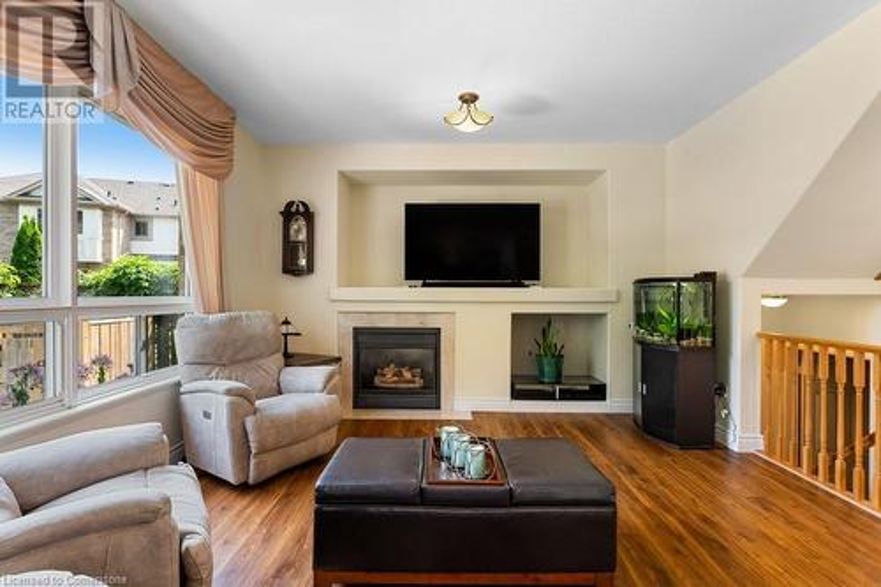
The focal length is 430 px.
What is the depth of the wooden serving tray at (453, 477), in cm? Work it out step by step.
Edges: (424, 465), (503, 466)
Physical size ≈ 32.8 cm
Apparent size = sqrt((503 - 424)^2 + (466 - 465)^2) = 79 px
Depth = focal length * physical size / apparent size = 430 * 32.8 / 79 = 178.5 cm
